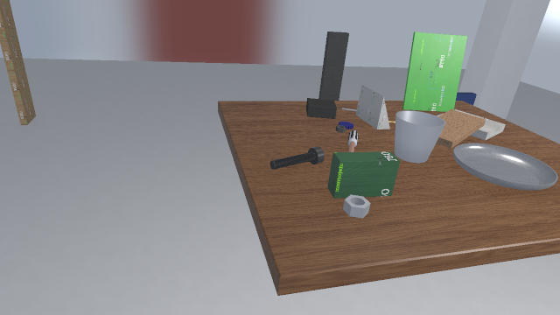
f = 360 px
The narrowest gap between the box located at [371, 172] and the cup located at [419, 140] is 115mm.
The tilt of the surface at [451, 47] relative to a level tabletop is 79 deg.
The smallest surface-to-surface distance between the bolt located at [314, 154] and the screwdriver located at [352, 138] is 45mm.
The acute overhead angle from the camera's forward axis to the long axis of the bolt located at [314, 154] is 55 deg.
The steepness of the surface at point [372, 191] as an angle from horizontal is 90 deg.
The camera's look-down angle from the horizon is 26 deg.
